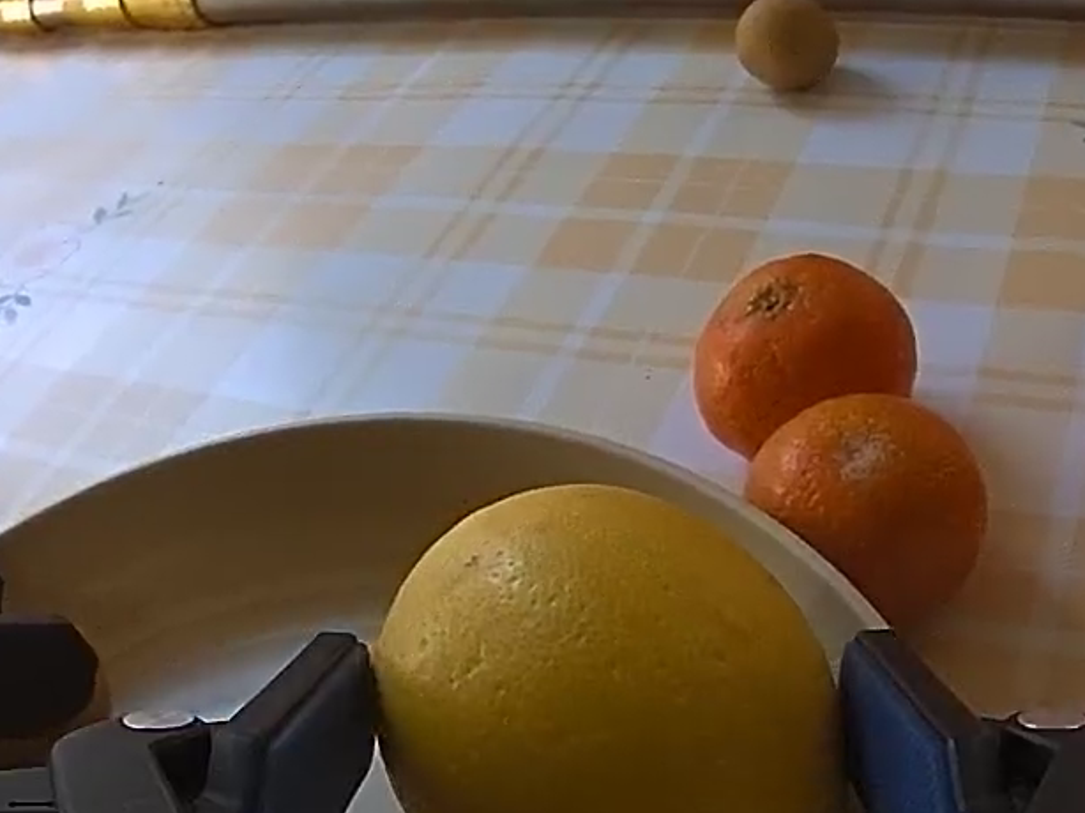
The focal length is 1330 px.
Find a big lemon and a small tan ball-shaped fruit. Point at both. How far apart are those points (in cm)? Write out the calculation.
Big lemon: pixel (603, 697), depth ≈ 12.3 cm
Small tan ball-shaped fruit: pixel (780, 34), depth ≈ 33.6 cm
Offset in the image plane ≈ 12.3 cm
Depth offset = 33.6 - 12.3 = 21.3 cm
Straight-line distance = √(offset in the image plane² + depth offset²) = √(12.3² + 21.3²) = 24.6 cm
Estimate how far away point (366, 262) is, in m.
0.322
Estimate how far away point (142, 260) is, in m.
0.348
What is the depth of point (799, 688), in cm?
12.9
